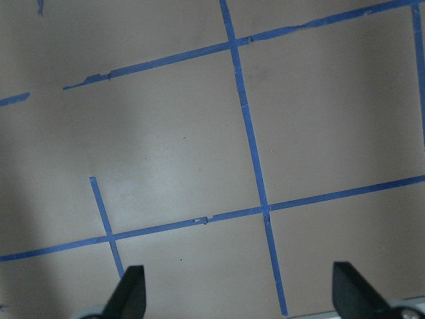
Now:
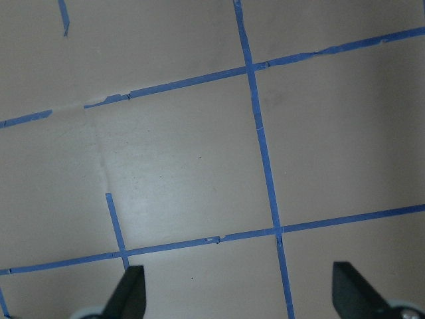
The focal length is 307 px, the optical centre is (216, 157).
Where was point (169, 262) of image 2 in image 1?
[157, 245]
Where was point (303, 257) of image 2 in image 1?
[291, 235]
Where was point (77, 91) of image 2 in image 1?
[55, 72]
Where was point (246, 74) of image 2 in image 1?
[228, 50]
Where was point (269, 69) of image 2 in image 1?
[252, 44]
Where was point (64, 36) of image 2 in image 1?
[39, 14]
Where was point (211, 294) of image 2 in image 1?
[200, 275]
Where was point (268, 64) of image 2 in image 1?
[251, 39]
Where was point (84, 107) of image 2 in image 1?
[63, 88]
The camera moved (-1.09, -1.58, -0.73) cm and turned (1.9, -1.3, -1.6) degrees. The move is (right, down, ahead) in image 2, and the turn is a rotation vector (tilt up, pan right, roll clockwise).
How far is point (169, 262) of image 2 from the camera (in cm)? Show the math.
Same point in image 1: (157, 245)
Lens distortion: small
Without the rotation = (157, 245) rotated by (-1.9, 1.3, 1.6) degrees = (161, 254)
Parallax in x = 161 - 169 = -8 px, too small to triangulate
Depth by eye ≈ 48.9 cm
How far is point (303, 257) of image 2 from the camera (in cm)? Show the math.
Same point in image 1: (291, 235)
Lens distortion: small
Without the rotation = (291, 235) rotated by (-1.9, 1.3, 1.6) degrees = (297, 249)
Parallax in y = 249 - 257 = -8 px, too small to triangulate
Depth by eye ≈ 46.9 cm
